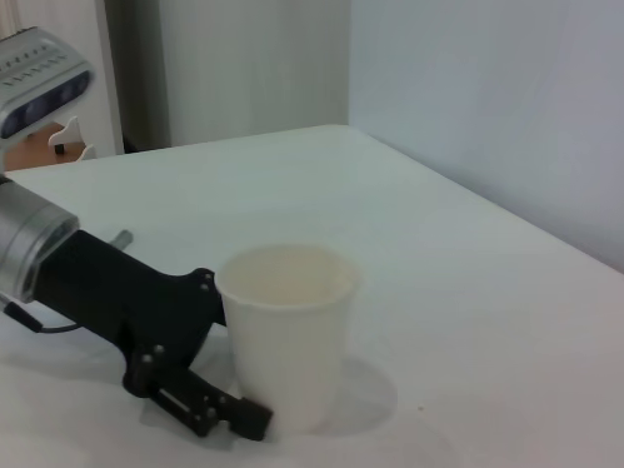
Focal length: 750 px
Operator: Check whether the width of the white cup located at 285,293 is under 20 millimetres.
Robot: Nope.
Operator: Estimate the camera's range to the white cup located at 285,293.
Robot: 406 millimetres.
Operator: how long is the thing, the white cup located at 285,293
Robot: 97 millimetres.
